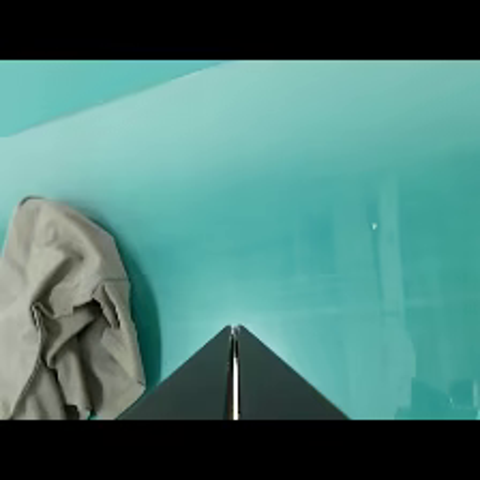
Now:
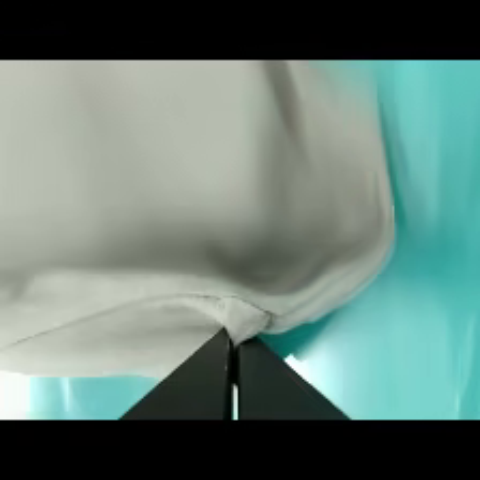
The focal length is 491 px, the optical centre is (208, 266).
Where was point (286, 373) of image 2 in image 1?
on the gripper
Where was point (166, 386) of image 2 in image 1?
on the gripper
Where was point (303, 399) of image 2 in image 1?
on the gripper
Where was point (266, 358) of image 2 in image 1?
on the gripper
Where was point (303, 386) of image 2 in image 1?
on the gripper
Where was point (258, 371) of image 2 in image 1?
on the gripper
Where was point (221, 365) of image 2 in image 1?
on the gripper
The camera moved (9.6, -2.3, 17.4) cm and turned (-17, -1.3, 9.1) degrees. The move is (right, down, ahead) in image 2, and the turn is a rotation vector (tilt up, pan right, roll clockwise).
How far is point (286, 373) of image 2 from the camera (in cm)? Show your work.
Same point in image 1: it moves with the camera, so can't triangulate
Depth by eye ≈ 12.5 cm
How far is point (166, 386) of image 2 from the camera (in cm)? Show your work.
Same point in image 1: it moves with the camera, so can't triangulate
Depth by eye ≈ 11.9 cm
